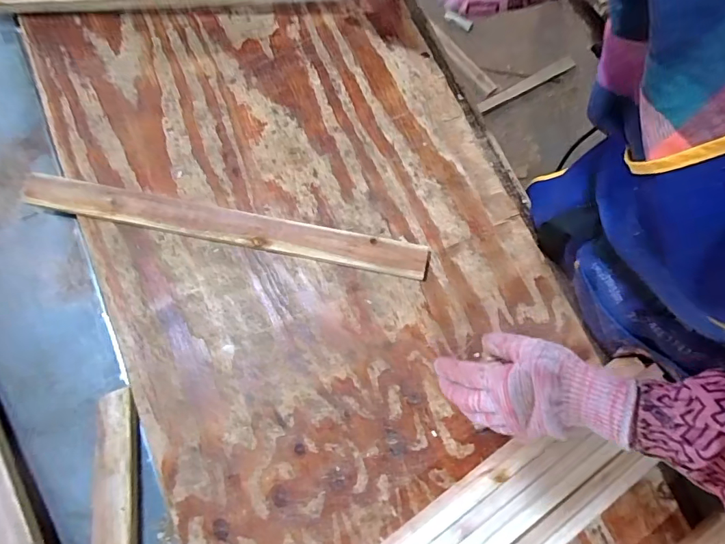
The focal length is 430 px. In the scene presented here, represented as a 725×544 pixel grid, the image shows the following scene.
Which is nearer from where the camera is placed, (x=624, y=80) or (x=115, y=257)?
(x=624, y=80)

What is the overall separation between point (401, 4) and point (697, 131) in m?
0.508

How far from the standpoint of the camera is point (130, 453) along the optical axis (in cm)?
47.8

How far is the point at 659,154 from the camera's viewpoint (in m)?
0.227

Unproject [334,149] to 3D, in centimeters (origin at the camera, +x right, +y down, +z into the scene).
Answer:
(-3.5, -15.7, 55.5)

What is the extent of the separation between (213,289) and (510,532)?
0.411m

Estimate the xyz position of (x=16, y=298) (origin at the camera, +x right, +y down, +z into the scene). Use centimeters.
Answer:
(-42.7, 3.2, 53.6)

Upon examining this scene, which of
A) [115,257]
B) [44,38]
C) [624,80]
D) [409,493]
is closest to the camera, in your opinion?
[624,80]

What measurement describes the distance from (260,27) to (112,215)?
1.041ft

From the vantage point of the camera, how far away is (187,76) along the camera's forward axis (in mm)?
575

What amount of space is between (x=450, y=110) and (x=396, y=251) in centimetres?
20.8

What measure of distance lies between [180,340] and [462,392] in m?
0.319

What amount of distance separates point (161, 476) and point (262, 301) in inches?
8.49

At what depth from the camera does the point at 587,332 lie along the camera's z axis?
1.765 feet

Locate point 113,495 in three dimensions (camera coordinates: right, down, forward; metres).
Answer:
(-0.264, 0.237, 0.462)

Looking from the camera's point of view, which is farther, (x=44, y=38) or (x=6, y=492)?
(x=44, y=38)

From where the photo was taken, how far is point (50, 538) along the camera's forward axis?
46.8 centimetres

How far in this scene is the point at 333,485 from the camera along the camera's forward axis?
1.546 feet

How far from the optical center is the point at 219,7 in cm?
58.9

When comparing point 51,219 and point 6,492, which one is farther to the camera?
point 51,219

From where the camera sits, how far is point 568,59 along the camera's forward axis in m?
1.349

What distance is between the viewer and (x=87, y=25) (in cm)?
58.8

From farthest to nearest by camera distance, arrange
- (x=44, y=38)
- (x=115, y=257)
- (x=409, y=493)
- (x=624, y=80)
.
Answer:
1. (x=44, y=38)
2. (x=115, y=257)
3. (x=409, y=493)
4. (x=624, y=80)
